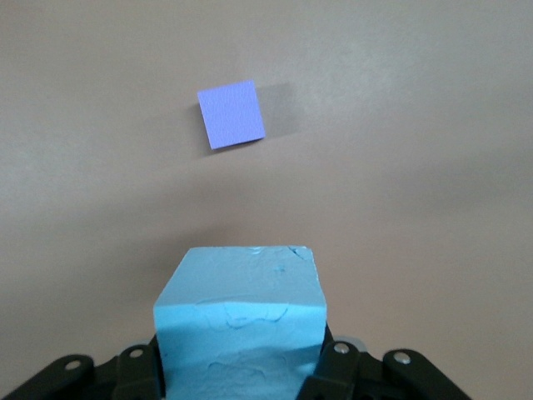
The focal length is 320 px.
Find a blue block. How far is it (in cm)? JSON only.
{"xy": [239, 312], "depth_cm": 11.2}
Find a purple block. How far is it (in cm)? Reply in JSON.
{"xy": [230, 106], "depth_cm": 32.6}
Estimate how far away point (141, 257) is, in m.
0.420
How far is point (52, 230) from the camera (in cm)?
41.0
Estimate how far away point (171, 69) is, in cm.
37.6
